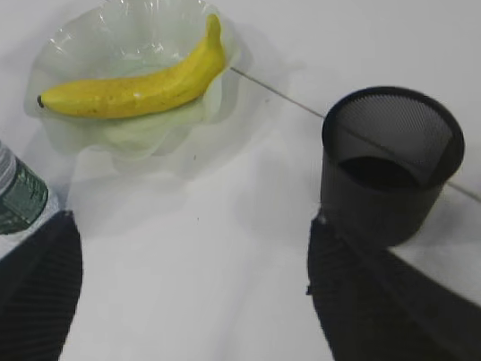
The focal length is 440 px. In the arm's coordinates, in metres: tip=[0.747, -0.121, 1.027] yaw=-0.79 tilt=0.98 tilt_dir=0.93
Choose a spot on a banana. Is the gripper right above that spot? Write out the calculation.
Banana: pixel (136, 88)
Where the gripper would land: (256, 328)
Error right in the image ≈ -0.099 m
Error up in the image ≈ 0.222 m
Image right, in the arm's axes = (cos(yaw), sin(yaw)) = (cos(-0.79), sin(-0.79)) = (0.704, -0.710)
Image up, in the arm's axes = (-sin(yaw), cos(yaw)) = (0.710, 0.704)
Move = error right × image right + error up × image up = -0.099 × (0.704, -0.710) + 0.222 × (0.710, 0.704) = (0.088, 0.227) m
New position = tip + move = (0.747, -0.121) + (0.088, 0.227) = (0.835, 0.106) m
Length of the move = √(0.088² + 0.227²) = 0.243 m
Lined up (within 0.02 m)? 0.243 ≥ 0.02, so no
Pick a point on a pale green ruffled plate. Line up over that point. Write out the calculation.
Pale green ruffled plate: pixel (132, 13)
Where the gripper would land: (256, 328)
Error right in the image ≈ -0.113 m
Error up in the image ≈ 0.336 m
Image right, in the arm's axes = (cos(yaw), sin(yaw)) = (cos(-0.79), sin(-0.79)) = (0.704, -0.710)
Image up, in the arm's axes = (-sin(yaw), cos(yaw)) = (0.710, 0.704)
Move = error right × image right + error up × image up = -0.113 × (0.704, -0.710) + 0.336 × (0.710, 0.704) = (0.159, 0.317) m
New position = tip + move = (0.747, -0.121) + (0.159, 0.317) = (0.906, 0.196) m
Length of the move = √(0.159² + 0.317²) = 0.355 m
Lined up before moving (within 0.02 m)? 0.355 ≥ 0.02, so no
